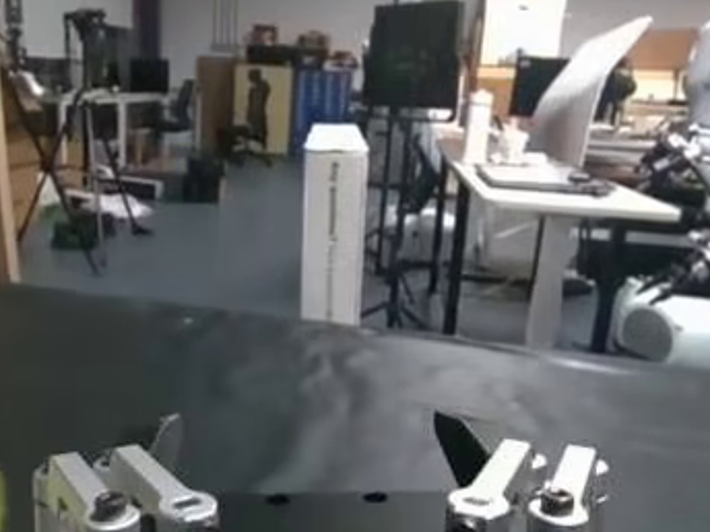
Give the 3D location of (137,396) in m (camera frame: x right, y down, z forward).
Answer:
(-0.153, 0.092, 0.462)

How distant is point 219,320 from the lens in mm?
613

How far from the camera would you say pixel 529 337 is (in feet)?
5.046

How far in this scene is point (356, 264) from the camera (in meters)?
1.266

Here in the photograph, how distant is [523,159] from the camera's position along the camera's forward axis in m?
1.880

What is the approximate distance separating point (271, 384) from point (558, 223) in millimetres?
1062

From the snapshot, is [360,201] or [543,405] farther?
[360,201]

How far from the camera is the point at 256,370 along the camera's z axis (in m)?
0.520

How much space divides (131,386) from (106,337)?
0.097 metres

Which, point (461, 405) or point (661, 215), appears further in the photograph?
point (661, 215)

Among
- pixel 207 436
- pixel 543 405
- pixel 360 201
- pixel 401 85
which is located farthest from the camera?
pixel 401 85

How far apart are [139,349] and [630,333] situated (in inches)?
94.93

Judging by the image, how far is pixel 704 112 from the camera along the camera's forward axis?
8.618 ft

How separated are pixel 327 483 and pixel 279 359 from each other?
16.9cm

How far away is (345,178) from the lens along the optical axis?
4.001ft

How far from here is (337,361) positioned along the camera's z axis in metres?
0.550

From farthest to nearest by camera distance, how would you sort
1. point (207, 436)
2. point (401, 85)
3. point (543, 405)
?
point (401, 85)
point (543, 405)
point (207, 436)

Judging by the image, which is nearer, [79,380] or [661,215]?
[79,380]

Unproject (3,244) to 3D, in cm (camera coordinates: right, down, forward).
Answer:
(-65.0, -4.0, 118.8)

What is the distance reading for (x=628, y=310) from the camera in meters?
2.603

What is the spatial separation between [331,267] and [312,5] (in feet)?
20.505

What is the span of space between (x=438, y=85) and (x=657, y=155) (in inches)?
36.67

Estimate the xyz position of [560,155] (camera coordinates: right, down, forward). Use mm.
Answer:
(678, -369, 2368)
